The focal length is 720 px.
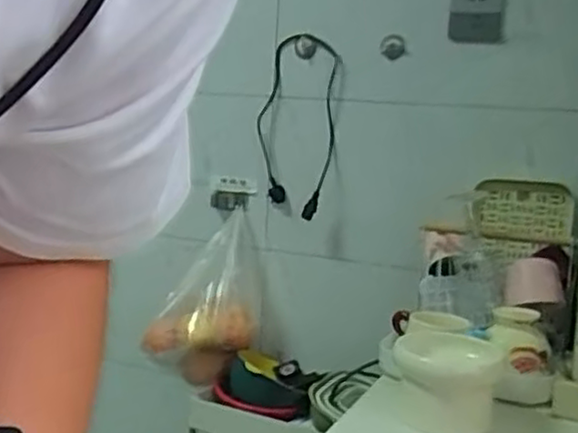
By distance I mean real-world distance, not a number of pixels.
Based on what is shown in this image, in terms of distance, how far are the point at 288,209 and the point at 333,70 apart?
0.961 ft

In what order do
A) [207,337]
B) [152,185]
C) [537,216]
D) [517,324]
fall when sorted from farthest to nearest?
[207,337], [537,216], [517,324], [152,185]

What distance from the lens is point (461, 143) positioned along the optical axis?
54.20 inches

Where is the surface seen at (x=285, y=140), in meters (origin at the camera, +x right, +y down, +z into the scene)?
(-0.007, -0.156, 1.485)

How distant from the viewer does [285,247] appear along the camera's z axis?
148.4 cm

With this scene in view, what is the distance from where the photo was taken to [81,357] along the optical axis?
0.40m

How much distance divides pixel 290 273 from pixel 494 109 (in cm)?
51.0

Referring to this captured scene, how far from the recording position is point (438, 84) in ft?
4.63

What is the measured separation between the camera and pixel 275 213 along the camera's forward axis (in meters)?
1.50

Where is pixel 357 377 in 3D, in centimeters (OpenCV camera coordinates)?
(12.6, 29.8, 132.9)

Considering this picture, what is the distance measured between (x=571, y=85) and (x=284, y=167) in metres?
0.56

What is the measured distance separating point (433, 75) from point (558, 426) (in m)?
0.72

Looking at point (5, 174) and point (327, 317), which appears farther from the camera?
point (327, 317)

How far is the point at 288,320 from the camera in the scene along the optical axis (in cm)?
145.3

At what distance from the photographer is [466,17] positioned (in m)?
1.34

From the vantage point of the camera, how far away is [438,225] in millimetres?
1232

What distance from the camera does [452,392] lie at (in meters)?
0.82

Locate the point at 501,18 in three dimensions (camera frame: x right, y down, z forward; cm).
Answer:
(38.3, -35.7, 129.7)

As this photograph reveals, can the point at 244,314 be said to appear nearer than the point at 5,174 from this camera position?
No

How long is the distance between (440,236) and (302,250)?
13.27 inches

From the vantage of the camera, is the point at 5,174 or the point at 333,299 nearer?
the point at 5,174

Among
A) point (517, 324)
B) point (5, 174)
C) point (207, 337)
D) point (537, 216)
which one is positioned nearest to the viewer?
point (5, 174)

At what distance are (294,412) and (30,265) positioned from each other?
0.92 meters
